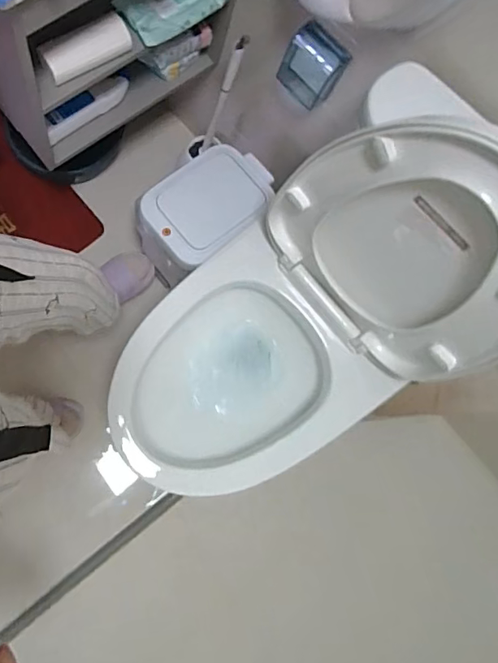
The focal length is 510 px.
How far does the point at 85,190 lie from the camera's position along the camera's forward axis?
4.086ft

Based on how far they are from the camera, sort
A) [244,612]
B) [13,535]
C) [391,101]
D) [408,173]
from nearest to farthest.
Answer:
1. [408,173]
2. [391,101]
3. [13,535]
4. [244,612]

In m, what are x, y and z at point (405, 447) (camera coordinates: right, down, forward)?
(0.337, 0.263, 1.434)

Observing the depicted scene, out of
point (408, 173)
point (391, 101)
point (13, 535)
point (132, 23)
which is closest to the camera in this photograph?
point (408, 173)

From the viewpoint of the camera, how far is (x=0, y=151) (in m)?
1.125

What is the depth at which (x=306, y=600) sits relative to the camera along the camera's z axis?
1.400m

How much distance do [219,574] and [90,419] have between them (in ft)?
1.650

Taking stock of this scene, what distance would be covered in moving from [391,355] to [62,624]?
38.30 inches

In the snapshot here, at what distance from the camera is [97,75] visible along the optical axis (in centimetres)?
82.9

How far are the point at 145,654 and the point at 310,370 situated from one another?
775 mm

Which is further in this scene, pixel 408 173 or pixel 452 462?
pixel 452 462

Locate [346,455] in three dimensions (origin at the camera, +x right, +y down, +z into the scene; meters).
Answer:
(0.208, 0.300, 1.473)

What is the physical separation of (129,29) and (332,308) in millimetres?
608

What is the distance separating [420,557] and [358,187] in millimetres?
1027

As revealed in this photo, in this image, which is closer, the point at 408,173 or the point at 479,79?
the point at 408,173

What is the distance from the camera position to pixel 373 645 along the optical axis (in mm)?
1372

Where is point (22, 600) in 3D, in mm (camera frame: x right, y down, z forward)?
(-494, 558, 1060)

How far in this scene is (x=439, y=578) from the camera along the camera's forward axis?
1405 millimetres

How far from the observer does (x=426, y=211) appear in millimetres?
715

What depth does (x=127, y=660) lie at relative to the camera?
1.222m

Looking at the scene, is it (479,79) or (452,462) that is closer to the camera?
(479,79)

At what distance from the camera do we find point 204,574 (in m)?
1.363

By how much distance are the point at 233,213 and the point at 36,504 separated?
0.793m
